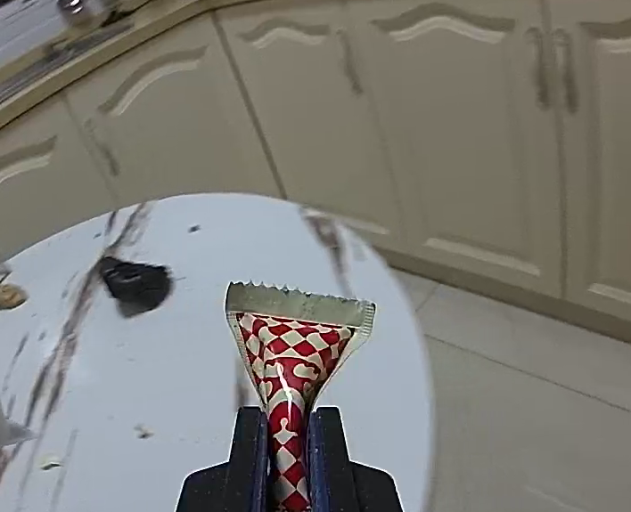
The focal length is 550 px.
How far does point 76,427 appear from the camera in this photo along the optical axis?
320 millimetres

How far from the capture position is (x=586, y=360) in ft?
3.53

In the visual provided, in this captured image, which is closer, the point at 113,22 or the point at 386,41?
the point at 386,41

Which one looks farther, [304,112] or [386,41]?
[304,112]

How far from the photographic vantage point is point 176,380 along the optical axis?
1.087 feet

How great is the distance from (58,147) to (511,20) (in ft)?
3.00

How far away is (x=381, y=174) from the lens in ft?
4.13

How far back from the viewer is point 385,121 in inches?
44.91

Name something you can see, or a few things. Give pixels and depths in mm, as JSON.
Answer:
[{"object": "red-and-white checkered sachet", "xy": [297, 356], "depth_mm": 135}]

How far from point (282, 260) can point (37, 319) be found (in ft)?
0.76

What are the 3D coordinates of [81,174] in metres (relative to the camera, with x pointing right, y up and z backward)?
(-0.508, 0.185, -1.120)

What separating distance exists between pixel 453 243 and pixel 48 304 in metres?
0.97

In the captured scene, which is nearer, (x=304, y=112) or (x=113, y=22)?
(x=304, y=112)

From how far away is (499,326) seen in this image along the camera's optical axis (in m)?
1.22

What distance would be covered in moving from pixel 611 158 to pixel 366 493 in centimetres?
93.0

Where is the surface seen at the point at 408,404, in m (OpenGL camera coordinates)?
(0.047, -0.074, -0.267)

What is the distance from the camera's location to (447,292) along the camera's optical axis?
1350mm

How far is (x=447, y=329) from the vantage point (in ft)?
4.12
